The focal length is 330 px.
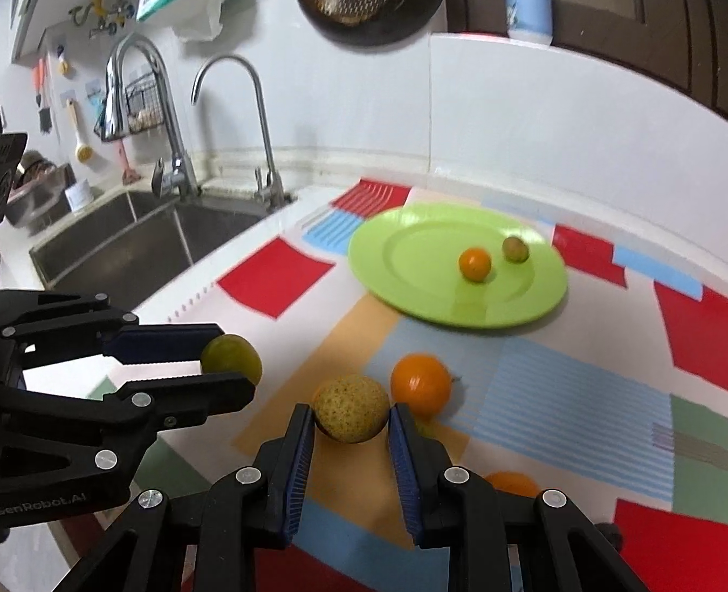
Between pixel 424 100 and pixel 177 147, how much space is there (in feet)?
1.584

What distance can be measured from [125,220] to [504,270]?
87.8 centimetres

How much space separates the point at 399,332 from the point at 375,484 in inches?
4.78

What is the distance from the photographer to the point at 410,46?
34.6 cm

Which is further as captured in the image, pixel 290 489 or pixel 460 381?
pixel 460 381

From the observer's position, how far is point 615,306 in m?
0.269

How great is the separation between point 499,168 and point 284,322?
1.098 feet

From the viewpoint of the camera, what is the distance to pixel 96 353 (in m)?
0.109

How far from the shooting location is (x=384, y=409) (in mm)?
110

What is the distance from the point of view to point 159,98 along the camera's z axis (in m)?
0.472

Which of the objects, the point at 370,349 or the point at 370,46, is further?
the point at 370,46

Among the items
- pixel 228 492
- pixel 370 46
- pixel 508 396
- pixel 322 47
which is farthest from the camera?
pixel 322 47

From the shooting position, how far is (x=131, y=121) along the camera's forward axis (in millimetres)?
570

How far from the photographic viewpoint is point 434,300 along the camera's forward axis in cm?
26.9

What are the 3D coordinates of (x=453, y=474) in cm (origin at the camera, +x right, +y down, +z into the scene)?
(2.2, 4.3, 7.1)

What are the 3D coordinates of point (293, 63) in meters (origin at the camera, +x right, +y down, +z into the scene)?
(-0.108, -0.381, 0.435)

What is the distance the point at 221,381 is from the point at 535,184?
1.388 feet

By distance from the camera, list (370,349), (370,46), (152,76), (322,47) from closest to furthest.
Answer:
(370,349) → (370,46) → (322,47) → (152,76)

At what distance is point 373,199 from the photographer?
44.8 centimetres

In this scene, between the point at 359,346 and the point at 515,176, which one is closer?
the point at 359,346

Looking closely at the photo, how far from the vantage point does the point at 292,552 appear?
0.424 ft

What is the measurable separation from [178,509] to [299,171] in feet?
1.851

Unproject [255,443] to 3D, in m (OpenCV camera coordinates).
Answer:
(-0.067, 0.090, 0.182)
